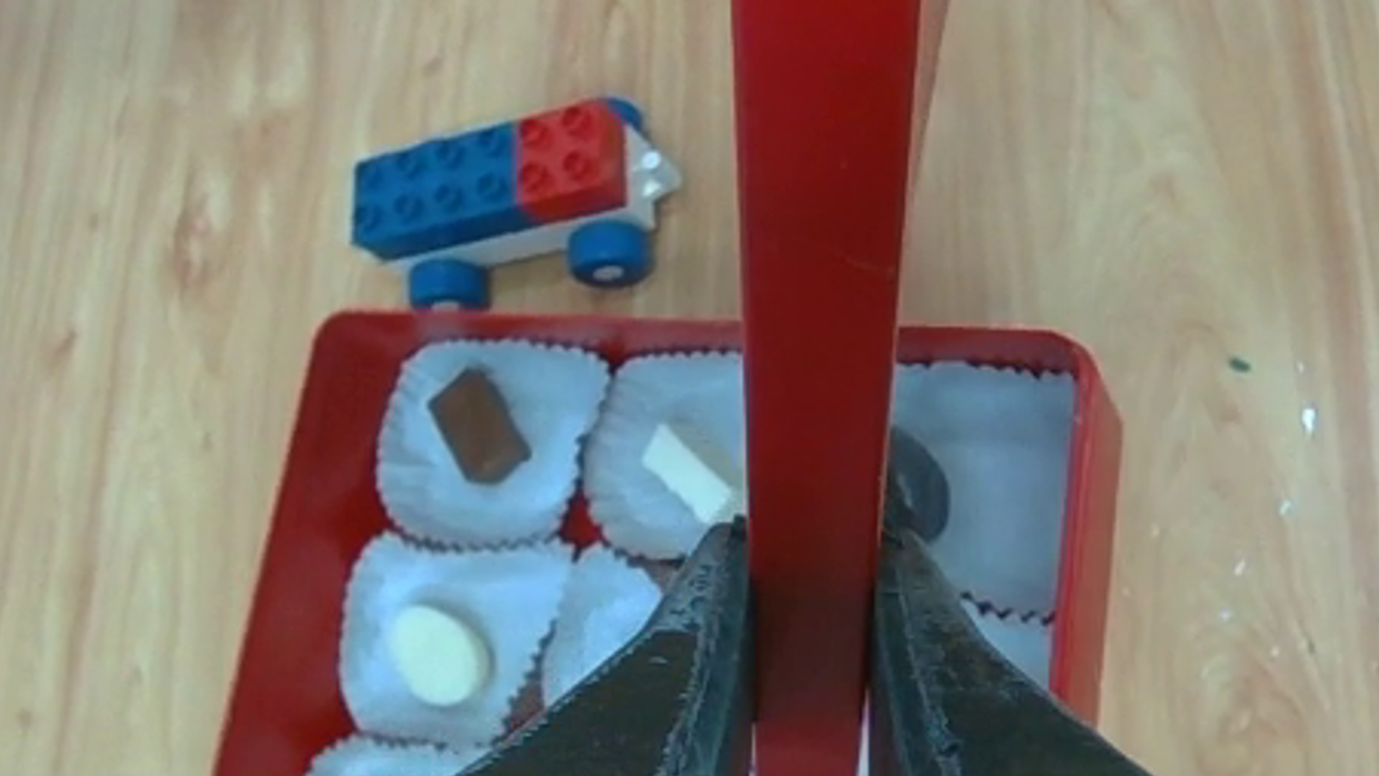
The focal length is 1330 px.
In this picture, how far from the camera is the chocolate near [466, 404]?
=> 17.5 inches
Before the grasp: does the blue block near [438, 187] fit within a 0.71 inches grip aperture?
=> no
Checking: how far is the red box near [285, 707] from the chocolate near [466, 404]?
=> 4.4 inches
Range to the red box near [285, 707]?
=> 16.4 inches
